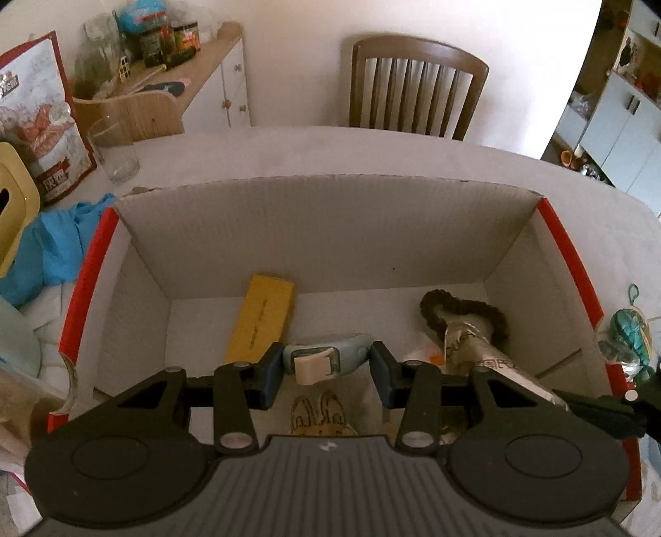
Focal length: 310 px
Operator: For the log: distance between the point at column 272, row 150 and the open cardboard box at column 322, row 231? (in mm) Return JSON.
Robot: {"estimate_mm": 211}
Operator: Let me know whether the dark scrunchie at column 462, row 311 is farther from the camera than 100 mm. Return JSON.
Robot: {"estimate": true}
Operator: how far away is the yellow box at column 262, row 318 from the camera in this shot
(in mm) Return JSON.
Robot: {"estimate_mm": 191}
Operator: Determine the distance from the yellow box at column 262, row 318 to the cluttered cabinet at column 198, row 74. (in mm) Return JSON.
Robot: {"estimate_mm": 533}
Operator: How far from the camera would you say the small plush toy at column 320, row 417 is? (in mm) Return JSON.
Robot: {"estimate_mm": 163}
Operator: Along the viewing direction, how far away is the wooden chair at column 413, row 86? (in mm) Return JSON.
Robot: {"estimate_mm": 838}
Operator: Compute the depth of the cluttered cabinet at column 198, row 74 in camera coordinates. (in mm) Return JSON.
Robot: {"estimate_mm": 462}
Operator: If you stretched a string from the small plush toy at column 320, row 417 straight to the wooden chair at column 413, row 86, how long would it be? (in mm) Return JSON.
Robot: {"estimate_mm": 1006}
